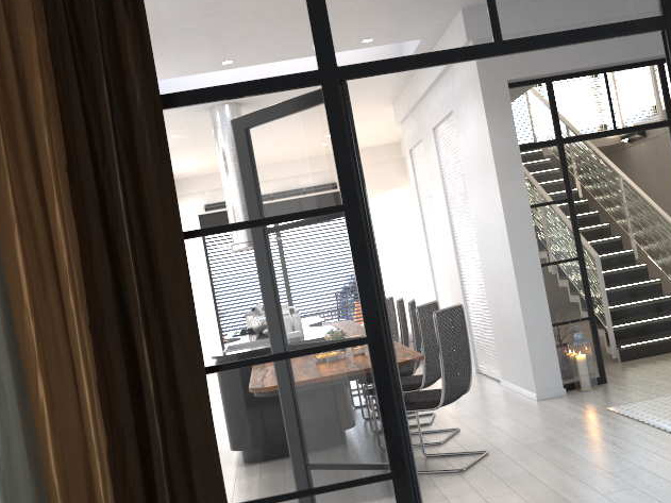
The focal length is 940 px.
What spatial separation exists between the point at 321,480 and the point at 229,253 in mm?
925

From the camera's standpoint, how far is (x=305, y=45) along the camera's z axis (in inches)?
142

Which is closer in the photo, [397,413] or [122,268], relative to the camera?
[122,268]

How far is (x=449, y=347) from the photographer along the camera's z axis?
19.7ft

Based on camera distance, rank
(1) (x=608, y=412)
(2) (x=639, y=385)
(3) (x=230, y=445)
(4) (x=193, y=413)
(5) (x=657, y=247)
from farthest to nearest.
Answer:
(5) (x=657, y=247) → (2) (x=639, y=385) → (1) (x=608, y=412) → (3) (x=230, y=445) → (4) (x=193, y=413)

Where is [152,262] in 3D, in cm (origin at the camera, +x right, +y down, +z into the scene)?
(-62, 4, 320)

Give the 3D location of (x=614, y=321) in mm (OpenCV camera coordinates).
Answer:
(2889, 727, 9709)

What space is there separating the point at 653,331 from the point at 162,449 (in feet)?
24.1

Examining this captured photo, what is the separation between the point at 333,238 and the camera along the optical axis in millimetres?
3602

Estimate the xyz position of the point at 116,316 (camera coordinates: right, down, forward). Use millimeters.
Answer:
(-741, 220, 3213)

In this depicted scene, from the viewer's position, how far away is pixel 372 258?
11.8 feet

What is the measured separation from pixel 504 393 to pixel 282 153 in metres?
5.48

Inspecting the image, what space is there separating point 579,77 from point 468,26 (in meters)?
4.83

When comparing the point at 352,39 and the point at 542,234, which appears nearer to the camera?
the point at 352,39

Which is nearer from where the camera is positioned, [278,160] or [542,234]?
[278,160]

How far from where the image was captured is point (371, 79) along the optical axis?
1023 cm

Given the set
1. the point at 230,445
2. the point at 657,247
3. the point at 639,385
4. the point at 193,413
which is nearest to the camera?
the point at 193,413

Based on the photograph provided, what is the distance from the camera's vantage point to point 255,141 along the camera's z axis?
3.59 m

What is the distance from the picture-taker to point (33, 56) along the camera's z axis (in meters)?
3.23

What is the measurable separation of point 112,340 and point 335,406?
89 centimetres

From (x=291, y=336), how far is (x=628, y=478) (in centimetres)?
245

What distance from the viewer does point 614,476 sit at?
201 inches

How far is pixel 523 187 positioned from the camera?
312 inches
